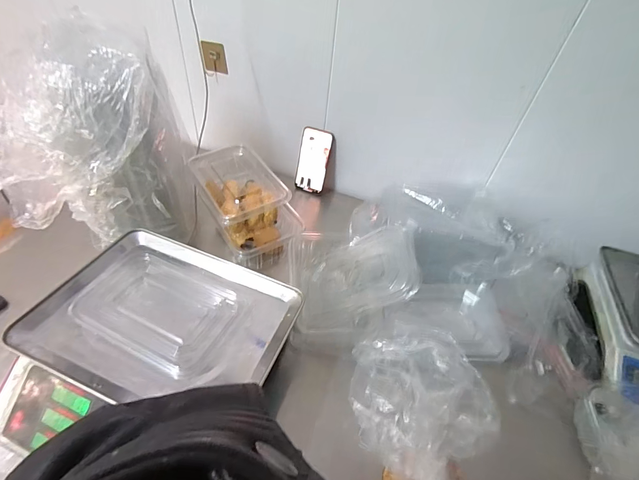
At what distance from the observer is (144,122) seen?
1.649 ft

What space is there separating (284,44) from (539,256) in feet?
2.25

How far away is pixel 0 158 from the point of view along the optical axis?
19.86 inches

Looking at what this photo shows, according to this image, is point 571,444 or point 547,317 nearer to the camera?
point 571,444

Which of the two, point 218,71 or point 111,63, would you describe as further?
point 218,71

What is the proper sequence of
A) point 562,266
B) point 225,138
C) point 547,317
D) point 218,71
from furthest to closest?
point 225,138 > point 218,71 > point 562,266 > point 547,317

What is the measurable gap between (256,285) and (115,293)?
204 millimetres

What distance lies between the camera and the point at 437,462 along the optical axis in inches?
16.57

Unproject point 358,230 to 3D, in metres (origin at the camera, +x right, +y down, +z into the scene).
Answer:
(0.082, -0.021, 0.695)

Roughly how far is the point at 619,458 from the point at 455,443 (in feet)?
0.67

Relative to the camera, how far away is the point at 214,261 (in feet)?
1.83

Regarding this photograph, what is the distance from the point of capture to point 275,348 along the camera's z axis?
1.476 ft

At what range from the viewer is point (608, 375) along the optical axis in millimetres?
552

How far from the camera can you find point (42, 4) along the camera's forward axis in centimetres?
87.0

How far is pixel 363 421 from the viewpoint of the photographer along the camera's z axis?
0.47m

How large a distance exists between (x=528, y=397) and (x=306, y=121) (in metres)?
0.72

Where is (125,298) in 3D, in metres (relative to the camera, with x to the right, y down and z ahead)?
(-0.284, 0.085, 0.485)

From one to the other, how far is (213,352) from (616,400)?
606mm

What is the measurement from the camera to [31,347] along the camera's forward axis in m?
0.41

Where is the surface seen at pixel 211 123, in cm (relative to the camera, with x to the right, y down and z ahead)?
(-29.5, -31.5, 89.8)

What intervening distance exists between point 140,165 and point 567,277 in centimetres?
84.0

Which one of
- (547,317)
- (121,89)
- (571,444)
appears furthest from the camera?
(547,317)

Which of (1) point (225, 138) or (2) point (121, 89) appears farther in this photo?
(1) point (225, 138)
